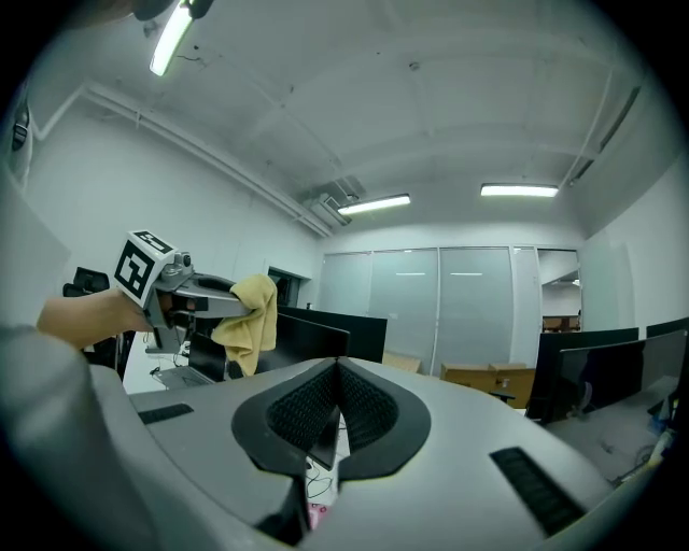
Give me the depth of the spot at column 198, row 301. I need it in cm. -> 16.3 cm
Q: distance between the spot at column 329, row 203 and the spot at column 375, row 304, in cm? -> 204.3 cm
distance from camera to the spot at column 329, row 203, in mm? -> 2907 mm
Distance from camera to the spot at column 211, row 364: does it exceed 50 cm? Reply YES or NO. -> YES
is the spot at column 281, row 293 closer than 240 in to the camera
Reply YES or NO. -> YES
